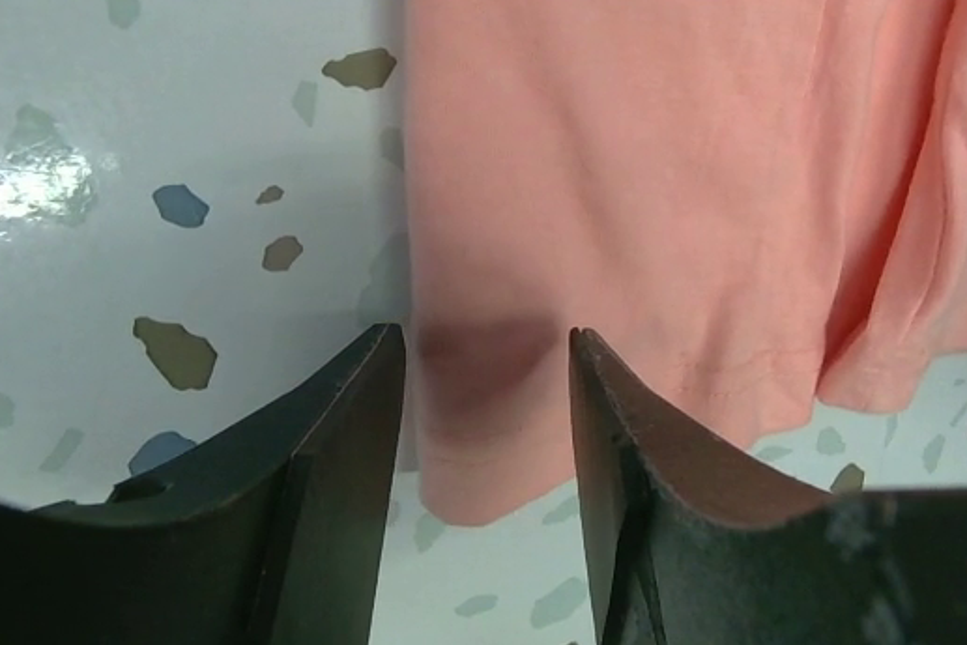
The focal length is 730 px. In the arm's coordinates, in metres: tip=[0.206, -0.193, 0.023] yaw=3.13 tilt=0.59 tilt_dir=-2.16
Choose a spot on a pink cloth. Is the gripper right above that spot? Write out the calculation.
Pink cloth: pixel (760, 32)
Where the gripper would land: (470, 320)
Offset right in the picture: about 0.068 m
Offset up in the picture: about 0.059 m
Picture right, in the arm's axes = (cos(yaw), sin(yaw)) = (cos(3.13), sin(3.13)) = (-1.000, 0.012)
Picture up, in the arm's axes = (-sin(yaw), cos(yaw)) = (-0.012, -1.000)
Move = offset right * picture right + offset up * picture up = 0.068 * (-1.000, 0.012) + 0.059 * (-0.012, -1.000) = (-0.069, -0.058) m
New position = tip + move = (0.206, -0.193) + (-0.069, -0.058) = (0.137, -0.251) m
Length of the move = sqrt((-0.069)^2 + (-0.058)^2) = 0.090 m
Lined up (within 0.02 m)? 0.090 >= 0.02, so no
